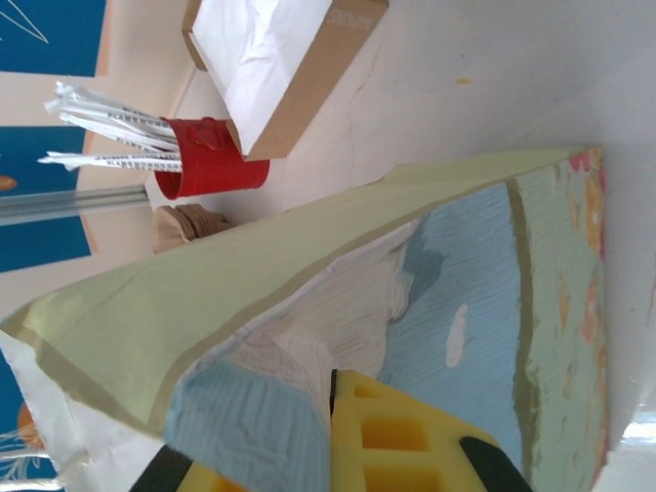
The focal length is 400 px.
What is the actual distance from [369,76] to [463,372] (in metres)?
0.288

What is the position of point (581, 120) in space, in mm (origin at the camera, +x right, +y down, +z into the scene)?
(156, -77, 244)

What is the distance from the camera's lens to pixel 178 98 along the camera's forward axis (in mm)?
691

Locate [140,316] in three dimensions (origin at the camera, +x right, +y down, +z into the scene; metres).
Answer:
(-0.038, 0.014, 0.083)

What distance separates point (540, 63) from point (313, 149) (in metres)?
0.239

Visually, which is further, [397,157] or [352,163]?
[352,163]

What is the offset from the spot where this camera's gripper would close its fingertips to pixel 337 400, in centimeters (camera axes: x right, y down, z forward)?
(0.1, -0.5, -1.9)

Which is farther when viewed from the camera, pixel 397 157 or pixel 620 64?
pixel 397 157

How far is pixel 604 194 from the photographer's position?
0.240 m

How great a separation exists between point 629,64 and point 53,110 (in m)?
0.486

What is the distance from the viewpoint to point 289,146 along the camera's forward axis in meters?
0.458

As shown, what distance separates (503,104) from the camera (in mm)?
277

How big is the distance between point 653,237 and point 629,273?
0.98 inches

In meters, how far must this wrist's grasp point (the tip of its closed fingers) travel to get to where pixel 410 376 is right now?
0.052

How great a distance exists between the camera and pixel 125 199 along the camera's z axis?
94.6cm

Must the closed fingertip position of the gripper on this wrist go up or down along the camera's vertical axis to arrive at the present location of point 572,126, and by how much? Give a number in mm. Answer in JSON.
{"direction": "up", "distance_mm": 108}

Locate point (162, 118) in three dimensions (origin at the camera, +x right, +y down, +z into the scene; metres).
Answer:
(-0.184, -0.144, 0.450)

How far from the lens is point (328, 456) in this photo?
5.9 cm

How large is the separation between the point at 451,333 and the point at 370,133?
26.1 centimetres

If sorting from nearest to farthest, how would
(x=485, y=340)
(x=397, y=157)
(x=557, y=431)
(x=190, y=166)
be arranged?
(x=485, y=340) < (x=557, y=431) < (x=397, y=157) < (x=190, y=166)

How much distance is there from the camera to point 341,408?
72mm

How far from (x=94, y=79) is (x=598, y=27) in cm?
62.8

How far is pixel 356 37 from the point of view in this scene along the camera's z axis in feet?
1.139

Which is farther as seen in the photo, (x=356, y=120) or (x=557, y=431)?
(x=356, y=120)

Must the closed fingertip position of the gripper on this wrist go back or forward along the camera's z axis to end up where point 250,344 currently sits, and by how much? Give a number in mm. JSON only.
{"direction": "back", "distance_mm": 23}

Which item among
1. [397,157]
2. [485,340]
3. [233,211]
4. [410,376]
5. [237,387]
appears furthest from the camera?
[233,211]

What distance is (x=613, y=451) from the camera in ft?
0.876
